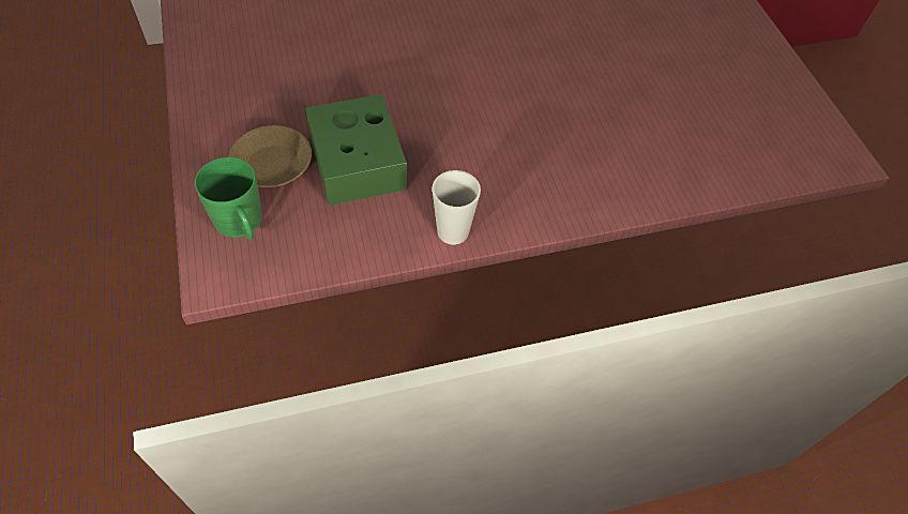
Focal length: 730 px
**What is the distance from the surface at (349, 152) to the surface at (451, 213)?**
approximately 0.21 metres

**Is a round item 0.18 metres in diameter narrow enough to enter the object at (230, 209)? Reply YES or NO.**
NO

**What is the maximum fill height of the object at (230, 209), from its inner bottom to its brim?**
approximately 0.09 metres

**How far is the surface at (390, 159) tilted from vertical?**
approximately 90°

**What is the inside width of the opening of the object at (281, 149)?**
approximately 0.13 metres

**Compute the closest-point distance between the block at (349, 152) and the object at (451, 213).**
approximately 0.08 metres

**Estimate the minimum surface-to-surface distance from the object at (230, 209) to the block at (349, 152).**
approximately 0.10 metres

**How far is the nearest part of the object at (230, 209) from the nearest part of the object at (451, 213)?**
approximately 0.27 metres

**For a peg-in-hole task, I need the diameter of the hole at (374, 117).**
approximately 0.03 metres

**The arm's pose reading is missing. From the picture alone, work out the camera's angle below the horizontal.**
approximately 56°

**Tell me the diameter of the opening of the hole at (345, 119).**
approximately 0.04 metres

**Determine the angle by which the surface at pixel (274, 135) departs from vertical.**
approximately 41°

